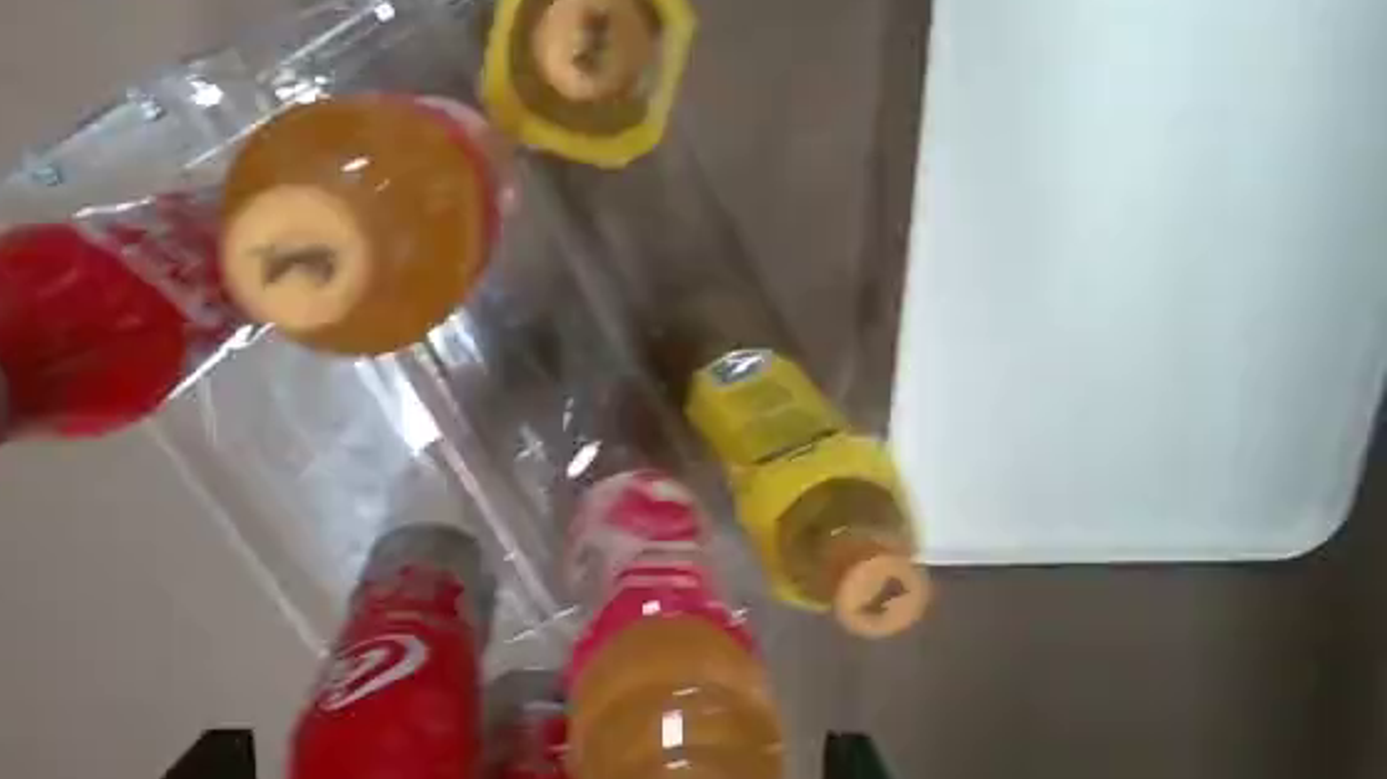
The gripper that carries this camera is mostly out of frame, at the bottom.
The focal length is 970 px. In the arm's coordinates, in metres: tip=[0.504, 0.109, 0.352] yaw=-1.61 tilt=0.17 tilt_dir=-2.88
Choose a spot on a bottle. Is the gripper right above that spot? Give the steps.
Bottle: at (385, 733)
Going straight down, the gripper lands at: (557, 340)
Gap right in the picture ~ -0.044 m
Gap up in the picture ~ -0.052 m
Picture right, in the arm's axes = (cos(yaw), sin(yaw)) = (cos(-1.61), sin(-1.61)) = (-0.039, -0.999)
Picture up, in the arm's axes = (-sin(yaw), cos(yaw)) = (0.999, -0.039)
Move = gap right * picture right + gap up * picture up = -0.044 * (-0.039, -0.999) + (-0.052) * (0.999, -0.039) = (-0.050, 0.046) m
Target = tip + move = (0.504, 0.109) + (-0.050, 0.046) = (0.454, 0.155) m
Length of the move = sqrt((-0.050)**2 + 0.046**2) = 0.068 m
Lined up (within 0.02 m)? 0.068 >= 0.02, so no
